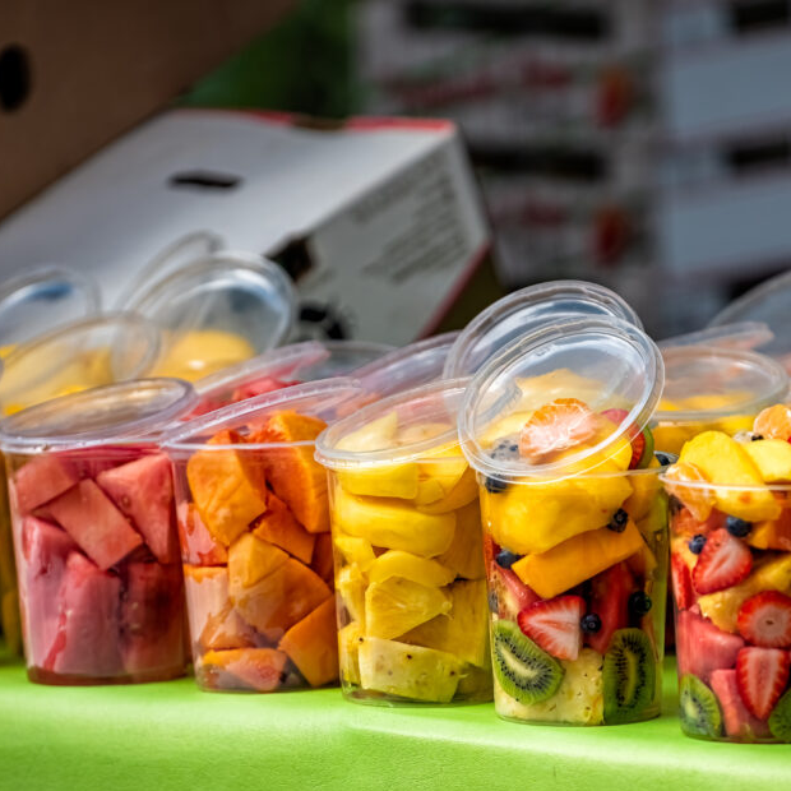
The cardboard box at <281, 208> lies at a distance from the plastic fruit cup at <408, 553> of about 2 ft.
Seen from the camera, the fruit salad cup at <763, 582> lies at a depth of 4 ft.
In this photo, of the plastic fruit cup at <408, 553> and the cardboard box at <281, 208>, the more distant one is the cardboard box.
